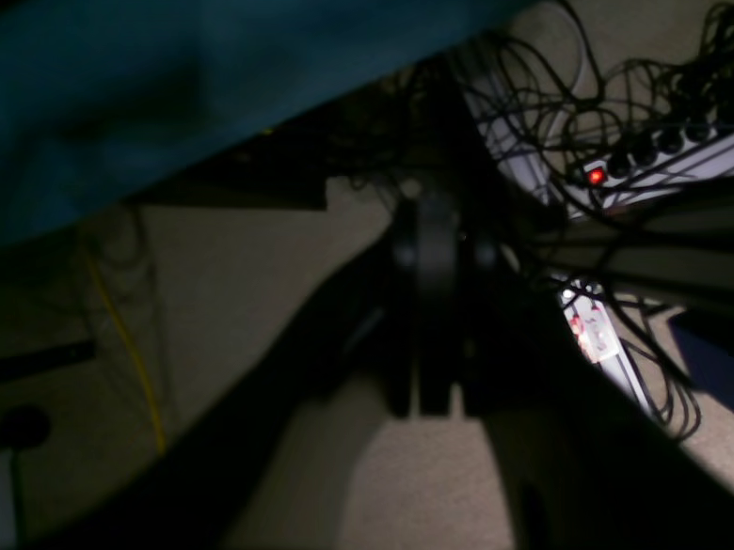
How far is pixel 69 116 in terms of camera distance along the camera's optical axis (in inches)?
5.21

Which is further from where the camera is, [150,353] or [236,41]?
[150,353]

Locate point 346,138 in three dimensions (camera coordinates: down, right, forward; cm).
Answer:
(-21.2, -2.8, 81.1)

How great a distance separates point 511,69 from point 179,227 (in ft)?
1.95

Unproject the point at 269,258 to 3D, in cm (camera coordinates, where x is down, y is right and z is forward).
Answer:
(-2.8, -15.6, 87.7)

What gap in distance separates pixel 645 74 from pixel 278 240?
2.027ft

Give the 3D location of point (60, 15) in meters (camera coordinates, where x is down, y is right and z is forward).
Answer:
(-0.056, -0.065, 0.120)

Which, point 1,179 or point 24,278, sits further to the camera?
point 24,278

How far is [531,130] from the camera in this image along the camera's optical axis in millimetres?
710

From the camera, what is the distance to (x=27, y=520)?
1000mm

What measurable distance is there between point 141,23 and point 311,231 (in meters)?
0.74

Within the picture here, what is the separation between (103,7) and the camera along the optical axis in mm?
118

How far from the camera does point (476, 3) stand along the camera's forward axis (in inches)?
4.85

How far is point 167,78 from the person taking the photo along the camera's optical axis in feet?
0.42

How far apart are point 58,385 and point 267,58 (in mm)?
1019

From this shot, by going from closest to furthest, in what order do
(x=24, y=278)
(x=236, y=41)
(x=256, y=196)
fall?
(x=236, y=41)
(x=256, y=196)
(x=24, y=278)

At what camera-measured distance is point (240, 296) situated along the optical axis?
89.2cm

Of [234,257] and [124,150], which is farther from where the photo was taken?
[234,257]

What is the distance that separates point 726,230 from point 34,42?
0.23 meters

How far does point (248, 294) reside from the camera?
34.99 inches

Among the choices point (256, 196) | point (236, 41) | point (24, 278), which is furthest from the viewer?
point (24, 278)

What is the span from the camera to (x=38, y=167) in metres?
0.14

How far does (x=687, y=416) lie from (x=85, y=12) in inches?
35.30
